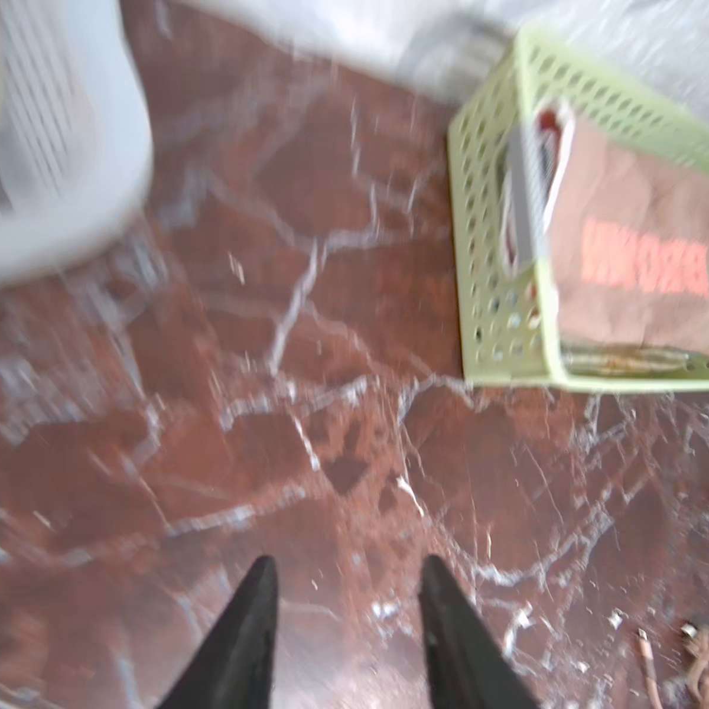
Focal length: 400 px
(1) Suppose a half-photo thumbnail must exclude the part of the green basket at [511, 353]. Which half, right or left, should it show?
Solution: left
(2) Starting at the middle of the photo, does the path to the green basket at [511, 353] head away from or towards the right border?
Solution: towards
